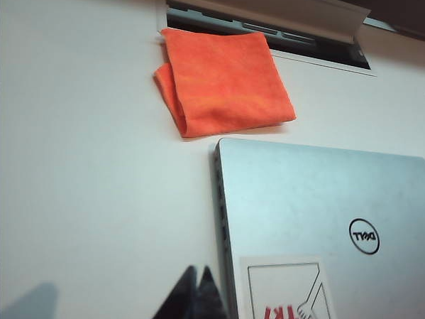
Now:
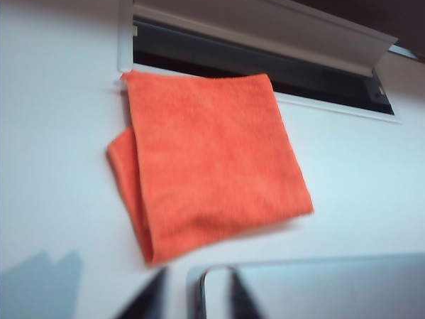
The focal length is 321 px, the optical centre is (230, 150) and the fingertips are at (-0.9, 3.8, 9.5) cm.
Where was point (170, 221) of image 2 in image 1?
[196, 110]
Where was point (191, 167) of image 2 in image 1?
[209, 86]
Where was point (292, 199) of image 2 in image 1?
[280, 108]
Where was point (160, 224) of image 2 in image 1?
[190, 111]
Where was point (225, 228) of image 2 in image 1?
[232, 121]
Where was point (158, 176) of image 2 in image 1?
[187, 89]
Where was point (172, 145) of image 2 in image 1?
[195, 73]
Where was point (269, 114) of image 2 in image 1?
[264, 59]
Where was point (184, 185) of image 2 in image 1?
[204, 95]
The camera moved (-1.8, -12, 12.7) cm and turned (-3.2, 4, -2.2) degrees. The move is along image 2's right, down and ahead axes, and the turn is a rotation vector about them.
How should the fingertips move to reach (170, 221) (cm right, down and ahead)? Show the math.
In image 1: (196, 110)
Lens distortion: small
Without the rotation = (196, 110) rotated by (3.2, -4, 2.2) degrees = (175, 89)
Disparity in y = 89 − 221 = -132 px
Pixels from centre = 89 − 150 = -61 px
Depth = (focal length × move down − pixels from centre × move ahead) / disparity = (321 × (-12) − (-61) × 12.7) / (-132) = (-3852 − (-774.7)) / (-132) = -3077.3 / (-132) = 23.3 cm
Right of the camera = (x − centre x) × depth / focal length = (170 − 230) × 23.3 / 321 = -4.4 cm
Down from the camera = (y − centre y) × depth / focal length = (221 − 150) × 23.3 / 321 = 5.2 cm
Offset = (right, down, depth) − fingertips = (-4.4, 5.2, 23.3) − (-0.9, 3.8, 9.5) = (-3.5, 1.4, 13.8) cm
Between the fingers? no
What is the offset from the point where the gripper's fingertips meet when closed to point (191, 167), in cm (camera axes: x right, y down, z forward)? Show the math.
In image 1: (209, 86)
Lens distortion: small
Without the rotation = (209, 86) rotated by (3.2, -4, 2.2) degrees = (189, 65)
Disparity in y = 65 − 167 = -102 px
Pixels from centre = 65 − 150 = -85 px
Depth = (focal length × move down − pixels from centre × move ahead) / disparity = (321 × (-12) − (-85) × 12.7) / (-102) = (-3852 − (-1079.5)) / (-102) = -2772.5 / (-102) = 27.2 cm
Right of the camera = (x − centre x) × depth / focal length = (191 − 230) × 27.2 / 321 = -3.3 cm
Down from the camera = (y − centre y) × depth / focal length = (167 − 150) × 27.2 / 321 = 1.4 cm
Offset = (right, down, depth) − fingertips = (-3.3, 1.4, 27.2) − (-0.9, 3.8, 9.5) = (-2.4, -2.4, 17.7) cm
Between the fingers? no
